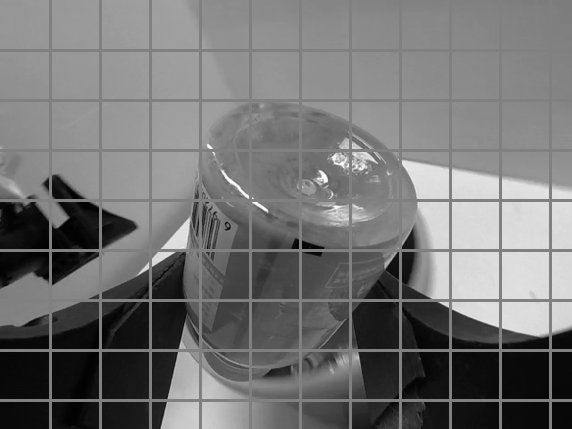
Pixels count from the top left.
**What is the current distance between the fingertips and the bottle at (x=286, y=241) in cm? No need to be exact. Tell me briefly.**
Right now, the bottle at (x=286, y=241) is 7 cm from the gripper tips.

